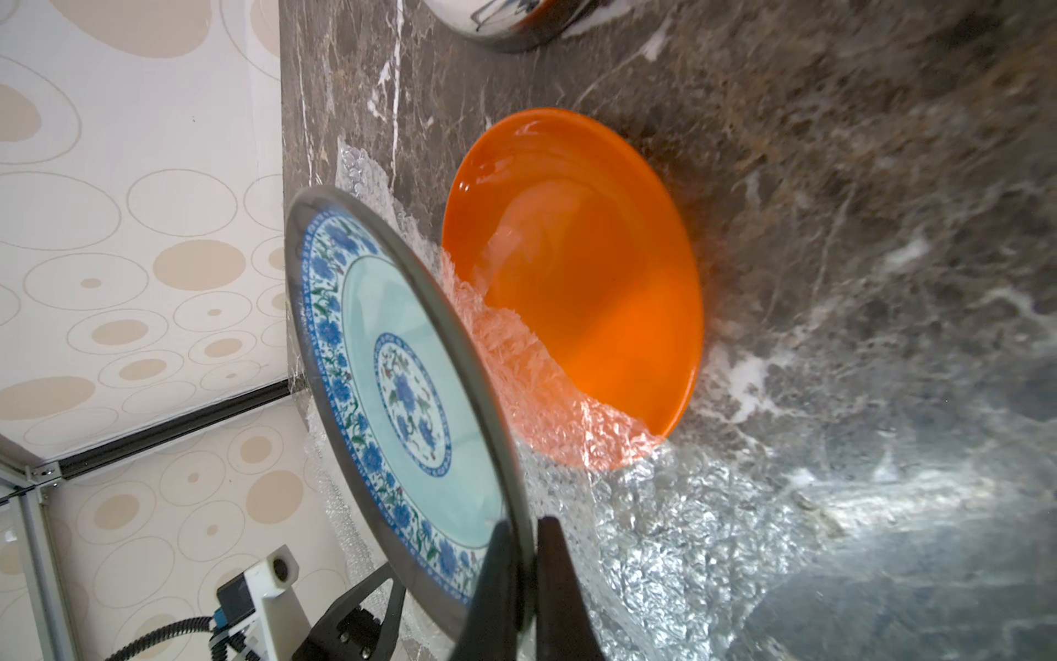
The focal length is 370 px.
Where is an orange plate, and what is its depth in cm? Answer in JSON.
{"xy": [567, 239], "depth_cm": 16.1}
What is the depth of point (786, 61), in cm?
10.1
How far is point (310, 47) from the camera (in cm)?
30.5
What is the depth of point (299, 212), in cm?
12.3
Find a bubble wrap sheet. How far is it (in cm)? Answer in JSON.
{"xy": [684, 538], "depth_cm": 17.1}
